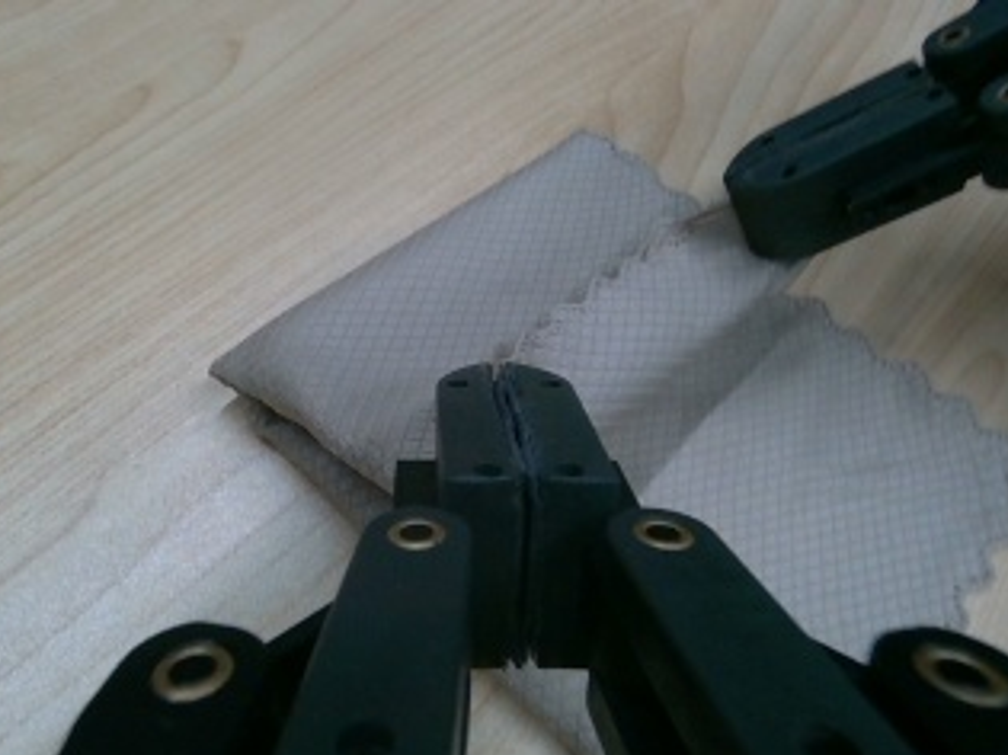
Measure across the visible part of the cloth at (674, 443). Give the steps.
True span ≈ 14.6 cm
Opposite edges: (369, 265), (960, 611)
Span in the image = sqrt((960 - 369)^2 + (611 - 265)^2) = 685 px
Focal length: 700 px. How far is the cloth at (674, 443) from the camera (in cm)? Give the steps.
Depth = focal length * true span / span in the image = 700 * 14.6 / 685 = 14.9 cm
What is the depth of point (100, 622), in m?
0.128
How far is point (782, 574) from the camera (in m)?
0.136
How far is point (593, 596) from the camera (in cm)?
7.5
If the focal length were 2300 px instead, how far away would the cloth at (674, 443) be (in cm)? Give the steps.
Depth = focal length * true span / span in the image = 2300 * 14.6 / 685 = 49.0 cm
